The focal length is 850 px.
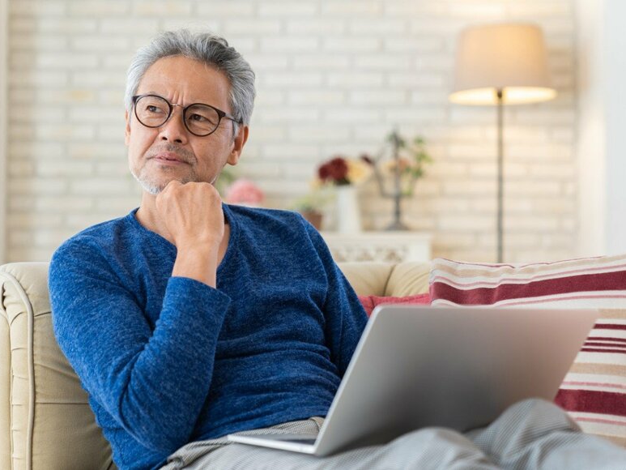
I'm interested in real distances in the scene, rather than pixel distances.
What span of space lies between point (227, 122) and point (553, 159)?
9.02 ft

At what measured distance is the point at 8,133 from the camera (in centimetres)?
408

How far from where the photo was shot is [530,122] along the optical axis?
4.10 meters

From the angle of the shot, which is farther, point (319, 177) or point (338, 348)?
point (319, 177)

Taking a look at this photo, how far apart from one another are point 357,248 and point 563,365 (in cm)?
263

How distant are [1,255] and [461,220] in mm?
2199

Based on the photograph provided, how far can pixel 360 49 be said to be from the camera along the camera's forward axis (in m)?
4.12

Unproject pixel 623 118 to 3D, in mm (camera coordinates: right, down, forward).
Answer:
(1321, -495, 3622)

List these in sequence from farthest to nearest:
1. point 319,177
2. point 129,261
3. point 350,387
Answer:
point 319,177 > point 129,261 > point 350,387

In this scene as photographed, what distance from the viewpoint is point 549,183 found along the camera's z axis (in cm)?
410

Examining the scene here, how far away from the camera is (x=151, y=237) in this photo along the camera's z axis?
155cm

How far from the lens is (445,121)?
413 cm

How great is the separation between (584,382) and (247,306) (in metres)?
0.65

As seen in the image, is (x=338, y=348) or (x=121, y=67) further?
(x=121, y=67)

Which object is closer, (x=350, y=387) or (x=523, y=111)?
(x=350, y=387)

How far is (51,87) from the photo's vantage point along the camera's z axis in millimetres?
4117

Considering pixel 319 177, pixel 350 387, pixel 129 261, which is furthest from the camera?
pixel 319 177

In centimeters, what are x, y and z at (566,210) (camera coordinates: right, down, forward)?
(122, -12, 410)

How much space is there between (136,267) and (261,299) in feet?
0.77

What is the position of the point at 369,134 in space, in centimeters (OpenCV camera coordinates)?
(28, -49, 412)

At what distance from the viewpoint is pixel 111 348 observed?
4.27 ft

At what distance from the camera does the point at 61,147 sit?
4.12 meters

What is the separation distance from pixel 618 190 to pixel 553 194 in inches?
19.3
